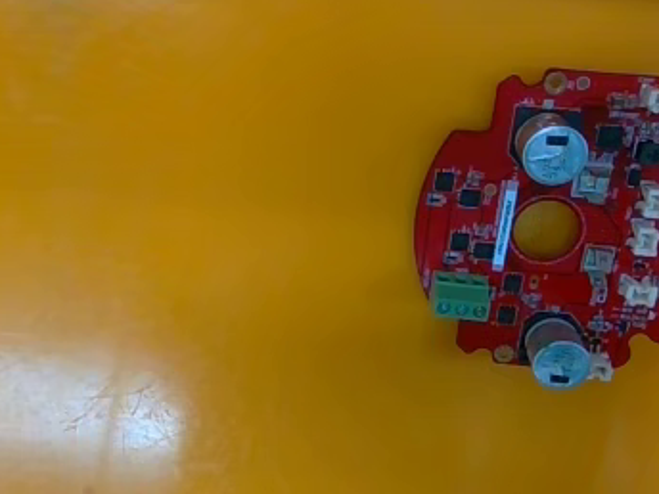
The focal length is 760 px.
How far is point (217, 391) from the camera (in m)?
0.247
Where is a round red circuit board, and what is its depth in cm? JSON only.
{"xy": [650, 213], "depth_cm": 20.8}
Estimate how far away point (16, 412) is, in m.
0.251
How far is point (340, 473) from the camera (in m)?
0.260
